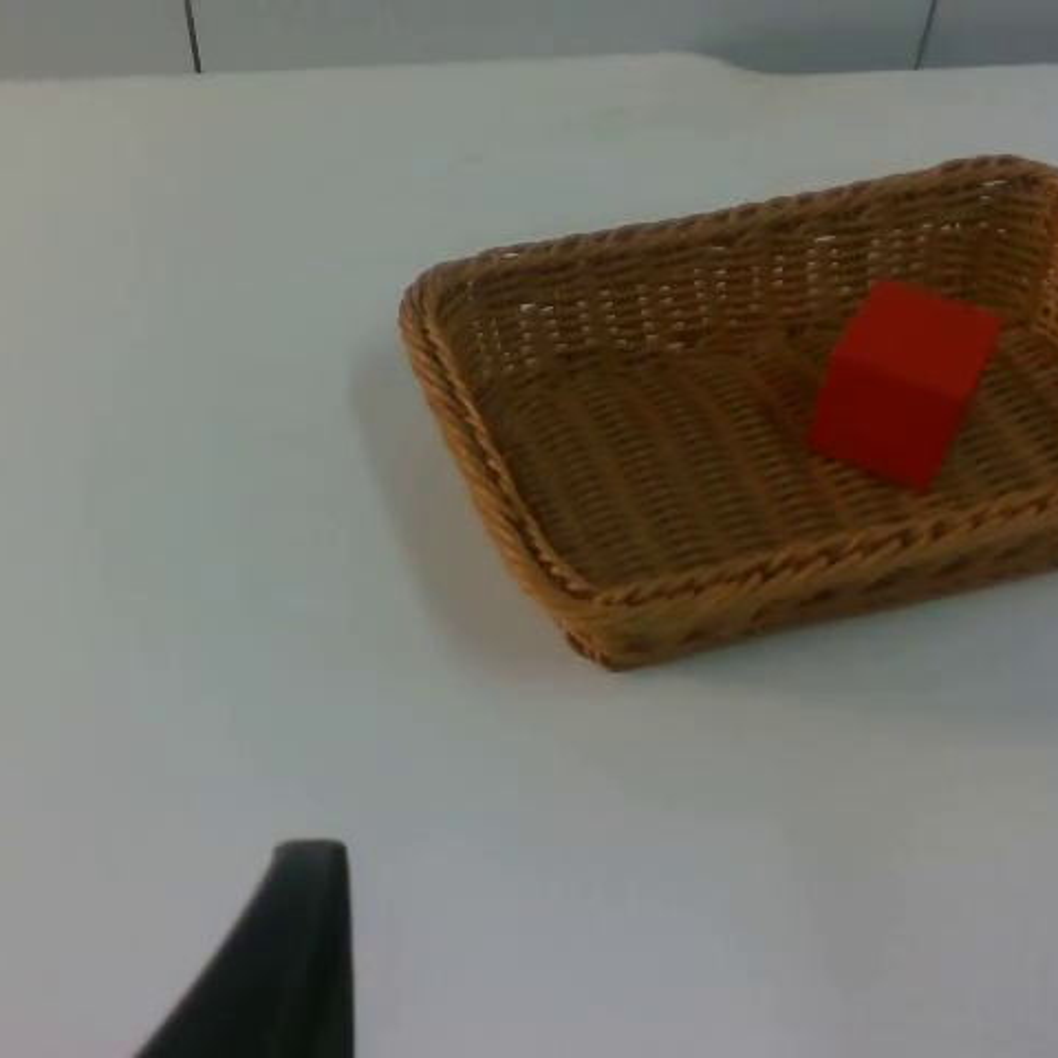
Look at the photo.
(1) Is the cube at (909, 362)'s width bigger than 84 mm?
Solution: no
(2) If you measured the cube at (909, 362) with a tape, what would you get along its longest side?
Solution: 69 mm
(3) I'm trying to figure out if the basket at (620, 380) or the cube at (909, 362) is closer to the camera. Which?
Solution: the cube
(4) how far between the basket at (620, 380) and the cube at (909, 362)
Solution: 120 mm
